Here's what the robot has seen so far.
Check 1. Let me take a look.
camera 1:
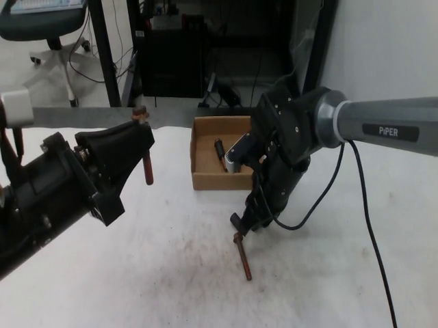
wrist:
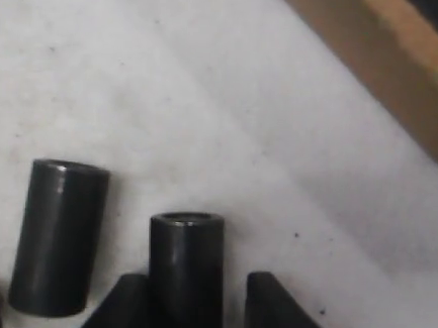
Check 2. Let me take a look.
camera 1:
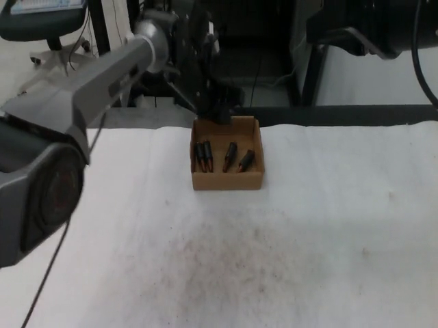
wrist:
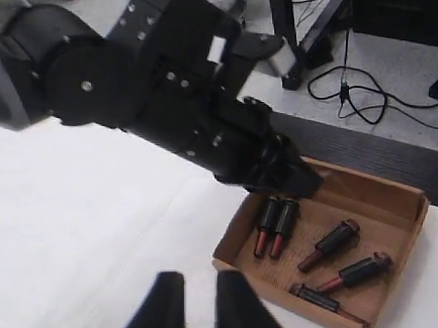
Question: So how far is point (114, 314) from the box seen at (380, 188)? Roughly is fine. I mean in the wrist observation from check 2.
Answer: approximately 303 millimeters

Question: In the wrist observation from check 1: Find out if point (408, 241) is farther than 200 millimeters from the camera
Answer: no

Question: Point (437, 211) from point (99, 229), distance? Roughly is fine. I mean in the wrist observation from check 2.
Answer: approximately 374 millimeters

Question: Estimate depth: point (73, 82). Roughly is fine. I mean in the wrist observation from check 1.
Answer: approximately 123 millimeters

